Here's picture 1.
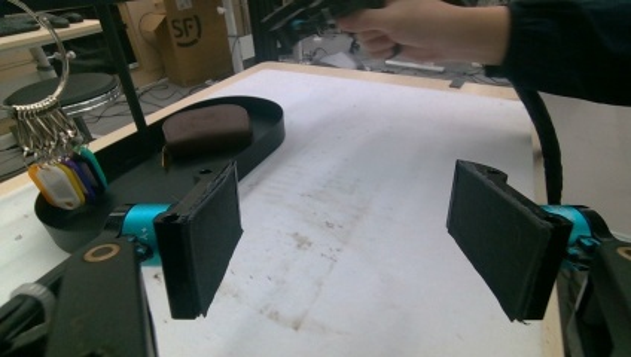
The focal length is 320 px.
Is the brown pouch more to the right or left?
Left
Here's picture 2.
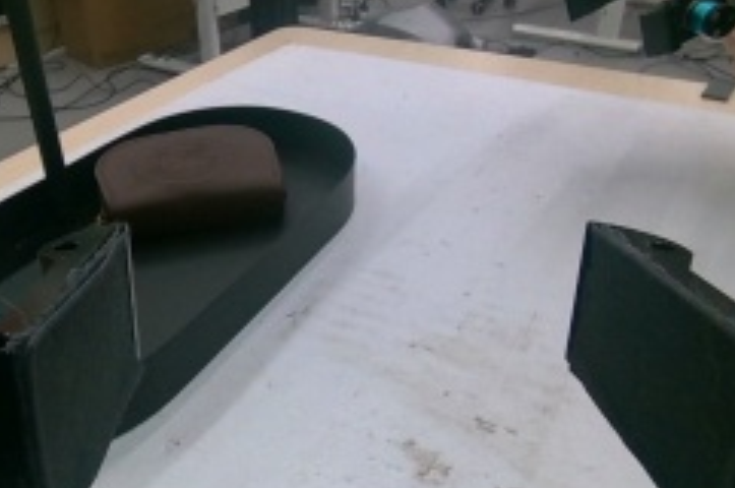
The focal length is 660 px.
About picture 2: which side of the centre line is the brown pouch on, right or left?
Left
